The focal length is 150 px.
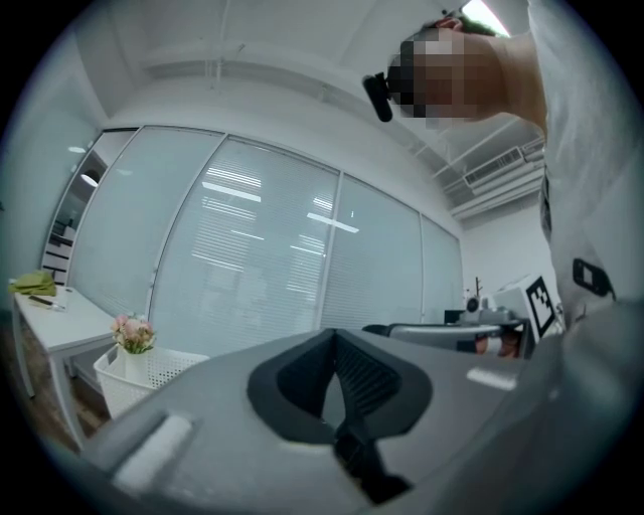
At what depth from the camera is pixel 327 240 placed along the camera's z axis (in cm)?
112.5

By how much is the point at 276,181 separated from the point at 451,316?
2.03 m

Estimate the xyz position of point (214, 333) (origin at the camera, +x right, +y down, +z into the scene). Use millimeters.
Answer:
(-683, 473, 731)

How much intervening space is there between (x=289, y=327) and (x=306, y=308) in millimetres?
167

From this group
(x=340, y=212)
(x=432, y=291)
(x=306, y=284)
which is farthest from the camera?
(x=432, y=291)

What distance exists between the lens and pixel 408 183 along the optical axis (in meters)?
1.67

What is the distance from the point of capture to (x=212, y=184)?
0.88 m

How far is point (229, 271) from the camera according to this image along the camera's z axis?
0.84 metres

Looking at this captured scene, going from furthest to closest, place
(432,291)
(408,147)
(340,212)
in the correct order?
(408,147)
(432,291)
(340,212)

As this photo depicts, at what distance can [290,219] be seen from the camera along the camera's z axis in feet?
3.47

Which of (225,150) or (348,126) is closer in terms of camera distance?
(225,150)

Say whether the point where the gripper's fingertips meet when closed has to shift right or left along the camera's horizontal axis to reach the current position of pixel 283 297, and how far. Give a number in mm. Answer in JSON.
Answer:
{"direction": "left", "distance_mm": 295}

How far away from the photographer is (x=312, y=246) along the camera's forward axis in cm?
107.5

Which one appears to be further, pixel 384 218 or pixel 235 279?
pixel 384 218

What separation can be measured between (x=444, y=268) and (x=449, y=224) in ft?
2.48

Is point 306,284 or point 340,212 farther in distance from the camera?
point 340,212

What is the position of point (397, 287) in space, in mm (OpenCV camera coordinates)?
(630, 288, 1279)

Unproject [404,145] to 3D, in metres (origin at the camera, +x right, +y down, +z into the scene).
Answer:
(1.136, -1.648, 1.834)

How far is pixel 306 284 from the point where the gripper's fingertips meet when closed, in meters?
0.92

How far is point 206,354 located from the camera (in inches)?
26.72

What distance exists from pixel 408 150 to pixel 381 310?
231.2 centimetres

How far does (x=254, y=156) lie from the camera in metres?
1.05

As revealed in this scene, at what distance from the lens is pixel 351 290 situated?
111.0 centimetres

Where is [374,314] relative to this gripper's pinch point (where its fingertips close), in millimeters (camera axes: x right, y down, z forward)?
(367, 421, 1030)

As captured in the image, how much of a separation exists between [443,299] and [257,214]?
209.3 centimetres

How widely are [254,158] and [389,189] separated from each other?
1354 mm

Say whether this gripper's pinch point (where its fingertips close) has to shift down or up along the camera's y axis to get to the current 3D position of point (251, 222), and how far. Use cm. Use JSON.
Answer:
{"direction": "up", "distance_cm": 27.4}
